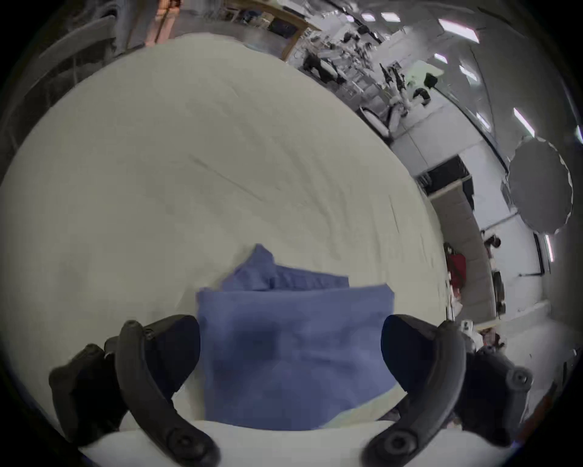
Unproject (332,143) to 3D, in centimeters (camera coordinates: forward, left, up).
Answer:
(35.9, -9.3, 21.1)

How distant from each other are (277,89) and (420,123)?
11.699ft

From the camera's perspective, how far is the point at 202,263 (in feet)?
0.456

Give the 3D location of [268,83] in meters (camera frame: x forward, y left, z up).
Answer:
(0.335, 0.061, 0.392)

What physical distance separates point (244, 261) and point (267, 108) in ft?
0.972

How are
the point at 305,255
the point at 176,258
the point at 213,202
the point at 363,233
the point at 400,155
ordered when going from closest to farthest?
the point at 176,258 → the point at 213,202 → the point at 305,255 → the point at 363,233 → the point at 400,155

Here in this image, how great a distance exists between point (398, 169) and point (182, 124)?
85.2 centimetres

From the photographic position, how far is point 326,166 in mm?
303

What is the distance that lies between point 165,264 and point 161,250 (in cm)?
1.3

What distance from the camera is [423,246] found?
0.504 meters

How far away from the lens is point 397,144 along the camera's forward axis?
8.909 ft

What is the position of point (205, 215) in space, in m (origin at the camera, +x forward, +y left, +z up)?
(0.155, 0.084, 0.019)

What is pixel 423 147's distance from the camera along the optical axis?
2233mm

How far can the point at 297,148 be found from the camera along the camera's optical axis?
10.80 inches

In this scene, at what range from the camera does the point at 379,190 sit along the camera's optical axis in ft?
1.341

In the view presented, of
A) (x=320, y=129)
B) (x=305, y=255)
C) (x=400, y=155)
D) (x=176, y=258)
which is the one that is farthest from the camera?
(x=400, y=155)

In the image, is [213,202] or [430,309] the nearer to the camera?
[213,202]

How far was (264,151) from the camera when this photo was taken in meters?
0.229

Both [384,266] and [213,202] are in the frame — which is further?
[384,266]

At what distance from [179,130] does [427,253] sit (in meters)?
0.763

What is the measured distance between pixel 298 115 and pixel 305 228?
28.4 centimetres

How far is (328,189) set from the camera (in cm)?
27.7

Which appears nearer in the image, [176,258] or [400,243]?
[176,258]
